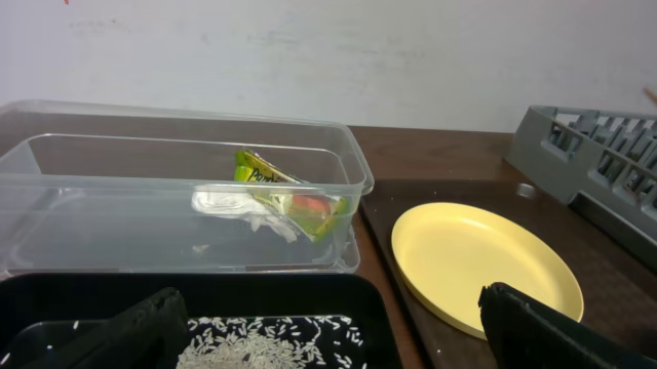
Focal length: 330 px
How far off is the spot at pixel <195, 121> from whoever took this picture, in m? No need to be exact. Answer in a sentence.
The z-distance from the camera to the spot at pixel <195, 121> is 0.34 m.
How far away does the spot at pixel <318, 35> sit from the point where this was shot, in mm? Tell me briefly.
The spot at pixel <318, 35> sits 540 mm from the camera.
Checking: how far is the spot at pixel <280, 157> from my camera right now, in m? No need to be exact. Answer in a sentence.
The distance from the camera to the spot at pixel <280, 157> is 0.37 m.
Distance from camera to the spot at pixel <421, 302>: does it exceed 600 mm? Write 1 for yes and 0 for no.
0
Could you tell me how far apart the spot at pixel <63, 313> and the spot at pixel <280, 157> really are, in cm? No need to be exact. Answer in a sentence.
Measured in 3D, the distance from the spot at pixel <63, 313> to the spot at pixel <280, 157> is 23 cm.
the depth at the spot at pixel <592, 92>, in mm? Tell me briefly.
The spot at pixel <592, 92> sits 726 mm from the camera.
